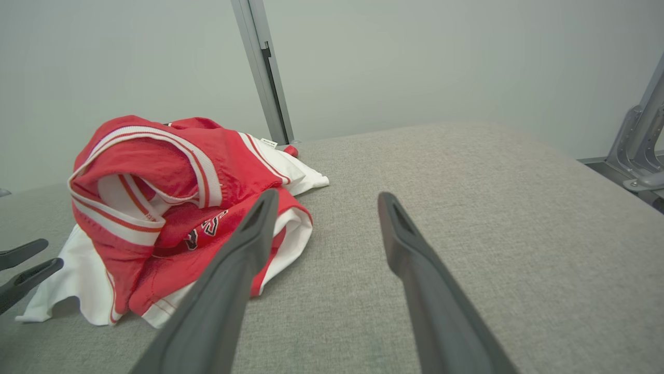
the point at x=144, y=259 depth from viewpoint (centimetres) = 17.9
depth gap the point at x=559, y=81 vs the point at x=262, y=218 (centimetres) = 53.5
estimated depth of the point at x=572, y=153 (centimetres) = 73.7
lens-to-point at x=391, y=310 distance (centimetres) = 17.0
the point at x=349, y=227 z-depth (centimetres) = 23.4
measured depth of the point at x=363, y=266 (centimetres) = 20.0
